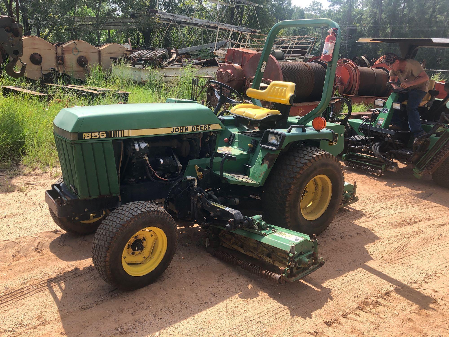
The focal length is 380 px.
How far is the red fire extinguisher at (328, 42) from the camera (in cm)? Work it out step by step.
Endpoints: (333, 28), (325, 61)
Real span ~ 34.6 cm
Span in pixels = sqrt((333 - 325)**2 + (61 - 28)**2) = 34 px
Depth = focal length * real span / span in pixels = 380 * 34.6 / 34 = 386.7 cm
